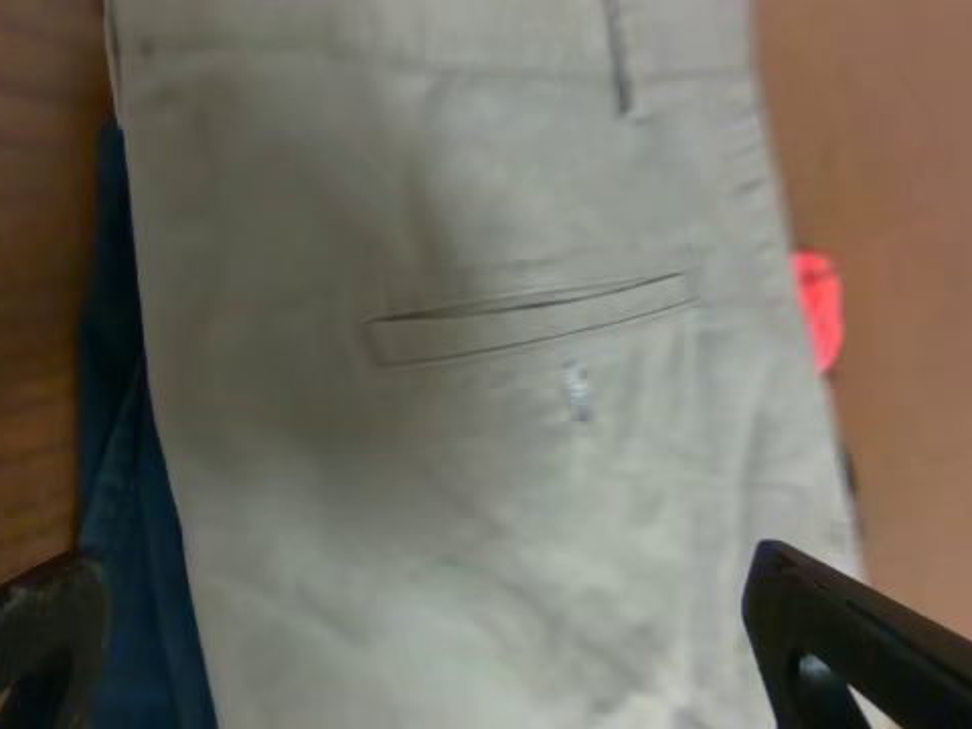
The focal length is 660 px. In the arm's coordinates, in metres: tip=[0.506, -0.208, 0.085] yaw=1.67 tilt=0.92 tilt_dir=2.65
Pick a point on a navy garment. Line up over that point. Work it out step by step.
Navy garment: pixel (152, 689)
Where the gripper would land: (259, 587)
Error right in the picture ≈ -0.016 m
Error up in the picture ≈ -0.022 m
Picture right, in the arm's axes = (cos(yaw), sin(yaw)) = (cos(1.67), sin(1.67)) = (-0.099, 0.995)
Picture up, in the arm's axes = (-sin(yaw), cos(yaw)) = (-0.995, -0.099)
Move = error right · picture right + error up · picture up = -0.016 · (-0.099, 0.995) + (-0.022) · (-0.995, -0.099) = (0.023, -0.014) m
Target = tip + move = (0.506, -0.208) + (0.023, -0.014) = (0.529, -0.222) m
Distance to move = √(0.023² + (-0.014)²) = 0.027 m
Lined up before moving (within 0.02 m)? 0.027 ≥ 0.02, so no
